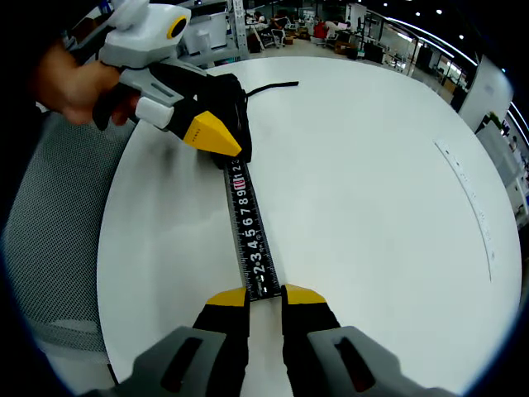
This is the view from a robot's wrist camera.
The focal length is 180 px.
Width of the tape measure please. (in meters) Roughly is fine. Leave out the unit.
0.02
